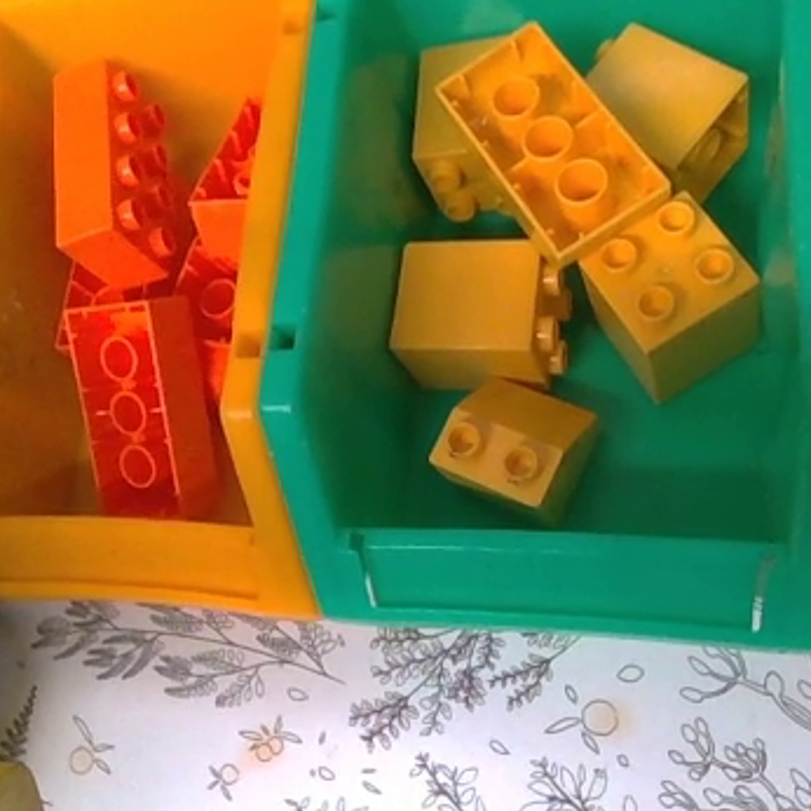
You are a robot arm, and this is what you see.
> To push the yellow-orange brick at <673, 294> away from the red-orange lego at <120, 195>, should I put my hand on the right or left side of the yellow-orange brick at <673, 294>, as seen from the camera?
Left.
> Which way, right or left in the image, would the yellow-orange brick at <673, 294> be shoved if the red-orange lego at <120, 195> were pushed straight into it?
Right.
